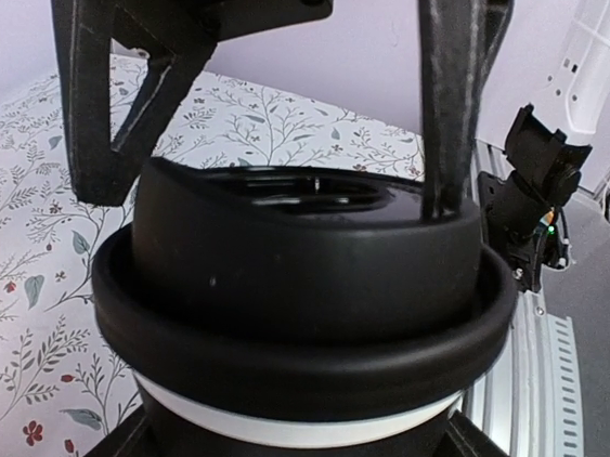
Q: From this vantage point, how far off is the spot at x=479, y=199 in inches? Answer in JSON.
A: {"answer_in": 17.5}
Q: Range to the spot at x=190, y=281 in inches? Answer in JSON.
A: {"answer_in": 1.9}
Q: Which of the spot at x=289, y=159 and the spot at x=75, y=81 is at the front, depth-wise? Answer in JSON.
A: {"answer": "spot at x=75, y=81"}
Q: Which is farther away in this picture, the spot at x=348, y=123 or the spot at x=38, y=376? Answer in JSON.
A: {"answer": "spot at x=348, y=123"}
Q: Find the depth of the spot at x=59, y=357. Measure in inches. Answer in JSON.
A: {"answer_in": 8.5}
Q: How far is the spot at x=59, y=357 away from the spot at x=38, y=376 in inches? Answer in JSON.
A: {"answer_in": 0.9}
